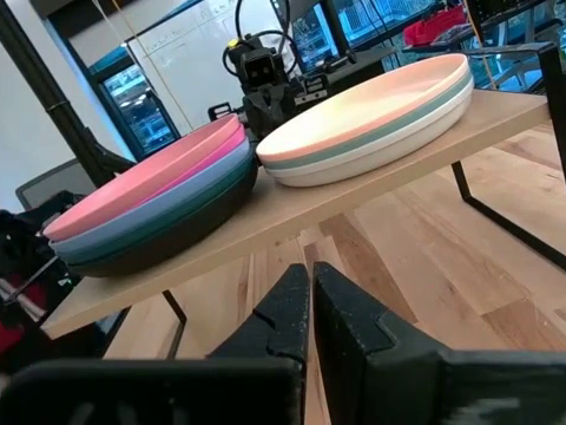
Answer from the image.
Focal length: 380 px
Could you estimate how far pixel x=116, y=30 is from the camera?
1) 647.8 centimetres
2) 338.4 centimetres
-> 2)
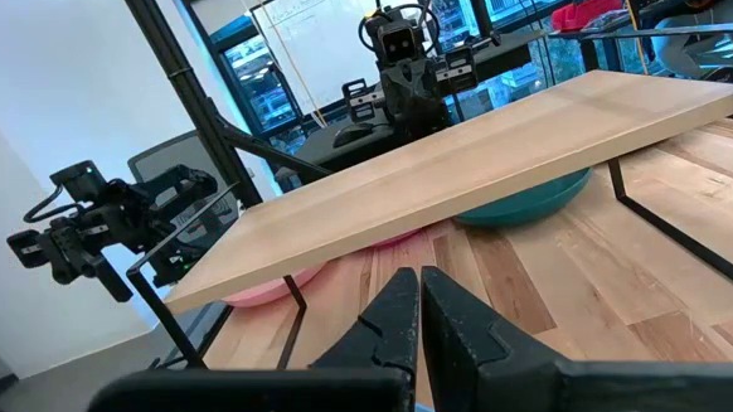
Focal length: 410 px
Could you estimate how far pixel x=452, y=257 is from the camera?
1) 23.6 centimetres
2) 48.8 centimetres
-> 2)
